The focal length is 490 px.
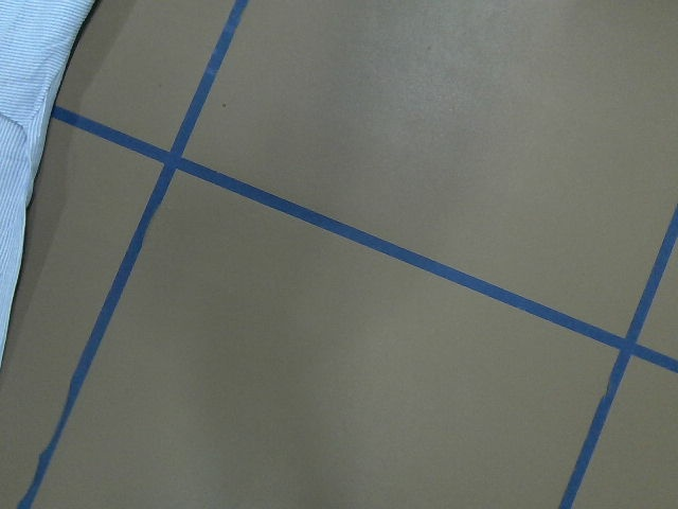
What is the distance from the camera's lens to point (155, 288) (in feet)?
1.28

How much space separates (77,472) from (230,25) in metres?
0.38

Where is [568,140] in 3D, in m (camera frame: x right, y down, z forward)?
(0.187, -0.092, 0.402)

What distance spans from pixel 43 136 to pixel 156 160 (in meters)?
0.09

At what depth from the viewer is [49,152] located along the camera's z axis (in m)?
0.39

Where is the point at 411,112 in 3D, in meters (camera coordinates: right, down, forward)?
(0.058, -0.114, 0.399)

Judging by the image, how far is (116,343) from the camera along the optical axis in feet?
1.28

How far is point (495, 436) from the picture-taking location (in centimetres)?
39.5

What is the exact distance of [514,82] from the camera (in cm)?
40.2

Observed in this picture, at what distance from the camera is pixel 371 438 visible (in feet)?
1.29

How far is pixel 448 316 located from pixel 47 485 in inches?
13.65

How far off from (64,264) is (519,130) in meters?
0.38

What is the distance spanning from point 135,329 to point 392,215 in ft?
0.74

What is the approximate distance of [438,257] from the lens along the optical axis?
15.63 inches

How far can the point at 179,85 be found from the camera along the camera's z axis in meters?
0.40

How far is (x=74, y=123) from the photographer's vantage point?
394mm

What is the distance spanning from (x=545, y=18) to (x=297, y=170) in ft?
0.79

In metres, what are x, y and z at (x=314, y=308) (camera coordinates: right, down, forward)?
(-0.021, 0.044, 0.394)
